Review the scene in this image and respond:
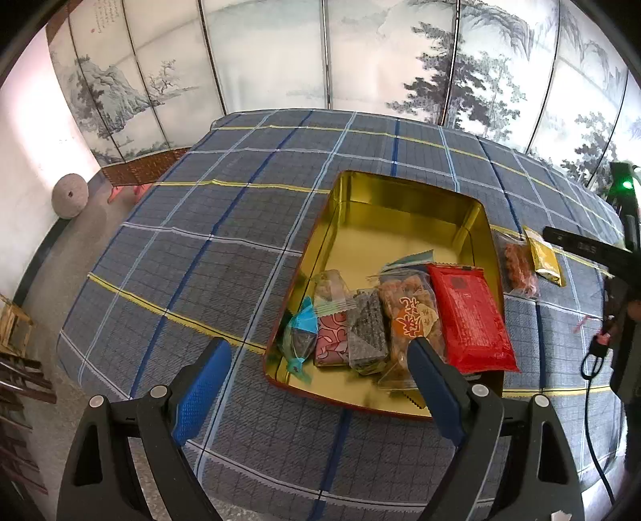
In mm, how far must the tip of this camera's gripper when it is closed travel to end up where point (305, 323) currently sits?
51

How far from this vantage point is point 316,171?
1.149 ft

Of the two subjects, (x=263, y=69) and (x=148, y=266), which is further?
(x=263, y=69)

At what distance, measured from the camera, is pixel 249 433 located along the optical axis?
0.542ft

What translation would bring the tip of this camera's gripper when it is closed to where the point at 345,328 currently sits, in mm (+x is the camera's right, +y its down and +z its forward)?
(20, 8, 57)

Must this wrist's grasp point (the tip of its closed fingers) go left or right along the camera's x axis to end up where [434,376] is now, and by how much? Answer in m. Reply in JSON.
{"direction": "right", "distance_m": 0.043}

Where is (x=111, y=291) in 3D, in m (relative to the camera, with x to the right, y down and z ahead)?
(-0.284, 0.026, 0.248)

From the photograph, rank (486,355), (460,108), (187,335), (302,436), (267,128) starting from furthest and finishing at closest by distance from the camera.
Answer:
(460,108) → (267,128) → (187,335) → (302,436) → (486,355)

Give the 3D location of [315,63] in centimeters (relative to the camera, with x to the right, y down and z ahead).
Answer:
(-1.6, -83.9, 73.1)

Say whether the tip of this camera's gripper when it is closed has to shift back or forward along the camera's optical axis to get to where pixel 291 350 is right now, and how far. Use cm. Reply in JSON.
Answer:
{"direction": "forward", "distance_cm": 4.0}

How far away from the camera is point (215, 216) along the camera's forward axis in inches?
12.15

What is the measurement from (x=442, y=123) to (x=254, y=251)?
38.53 inches

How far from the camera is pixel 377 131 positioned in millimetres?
433

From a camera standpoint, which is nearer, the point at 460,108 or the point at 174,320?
the point at 174,320

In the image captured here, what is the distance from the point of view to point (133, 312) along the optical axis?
0.755 feet

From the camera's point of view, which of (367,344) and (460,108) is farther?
(460,108)

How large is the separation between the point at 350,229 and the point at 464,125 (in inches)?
37.00

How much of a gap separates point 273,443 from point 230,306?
0.135m

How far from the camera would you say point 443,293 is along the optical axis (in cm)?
17.2

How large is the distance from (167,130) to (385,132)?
1.300 m

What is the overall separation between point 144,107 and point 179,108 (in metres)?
0.282

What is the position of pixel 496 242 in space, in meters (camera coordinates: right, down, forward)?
(0.231, -0.040, 0.262)

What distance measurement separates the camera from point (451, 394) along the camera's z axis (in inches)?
2.63

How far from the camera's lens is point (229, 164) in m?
0.383

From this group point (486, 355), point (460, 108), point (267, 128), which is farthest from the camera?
point (460, 108)

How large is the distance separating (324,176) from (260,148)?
0.163 metres

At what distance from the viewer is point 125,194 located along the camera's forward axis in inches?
61.62
